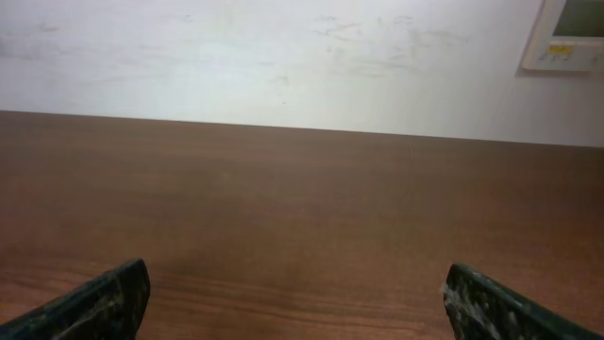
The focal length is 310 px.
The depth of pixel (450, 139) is 60.4 cm.
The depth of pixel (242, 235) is 35.2 cm.
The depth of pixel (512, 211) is 40.9 cm.
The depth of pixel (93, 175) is 45.4 cm.
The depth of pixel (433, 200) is 42.4 cm.
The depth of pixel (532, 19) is 49.6 cm.
